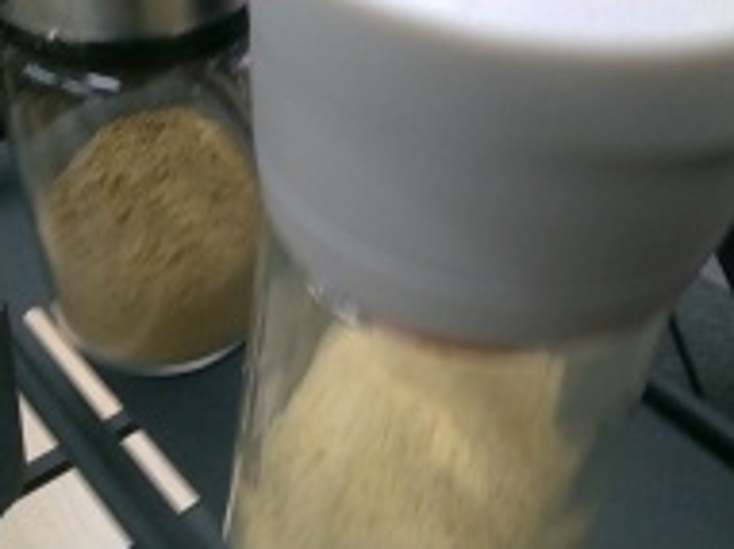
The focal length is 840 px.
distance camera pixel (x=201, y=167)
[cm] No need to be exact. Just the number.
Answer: 18
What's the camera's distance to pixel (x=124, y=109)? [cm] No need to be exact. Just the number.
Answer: 16
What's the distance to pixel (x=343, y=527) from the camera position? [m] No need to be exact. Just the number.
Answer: 0.12
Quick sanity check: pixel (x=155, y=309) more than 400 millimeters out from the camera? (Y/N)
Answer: N
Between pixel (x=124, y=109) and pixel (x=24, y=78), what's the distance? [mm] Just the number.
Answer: 22
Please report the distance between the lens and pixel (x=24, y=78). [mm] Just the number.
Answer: 164
